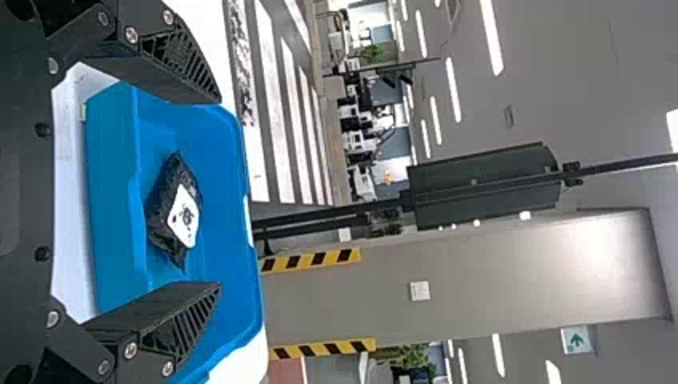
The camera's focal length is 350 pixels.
Looking at this photo, what's the depth of the spot at (274, 101)?
=> About 3.77 m
Can you tell how far the spot at (261, 189) is from the camera?
=> About 2.98 m
Is it the case that the spot at (595, 42) is closer to the camera than the spot at (226, 202)? (yes/no)
=> No
Tell me by how much the spot at (398, 71) is farther from the camera than the spot at (405, 296).
=> About 5.19 m
What's the camera's distance to the spot at (542, 23)?
=> About 3.33 m
Length of the straight line joining the spot at (405, 296) and the spot at (542, 23)?
=> About 2.94 m
